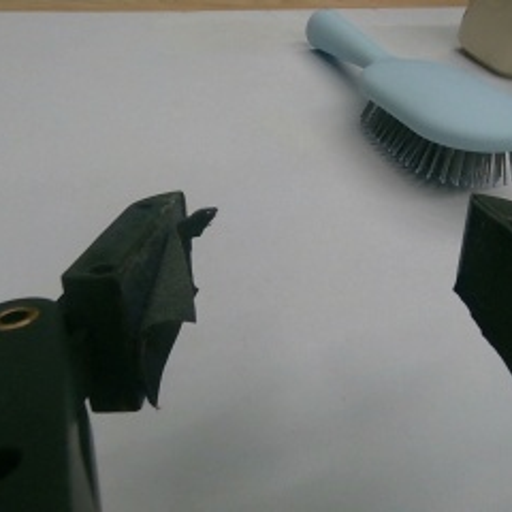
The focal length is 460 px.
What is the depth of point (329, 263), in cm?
20.4
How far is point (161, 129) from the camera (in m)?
0.265
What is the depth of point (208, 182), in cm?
23.5
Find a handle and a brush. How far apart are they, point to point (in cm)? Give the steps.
Handle: at (331, 35), depth ≈ 34.5 cm
Brush: at (449, 124), depth ≈ 22.3 cm
Offset across the image ≈ 11.3 cm
Depth offset = 34.5 - 22.3 = 12.2 cm
Total distance = √(offset across the image² + depth offset²) = √(11.3² + 12.2²) = 16.6 cm
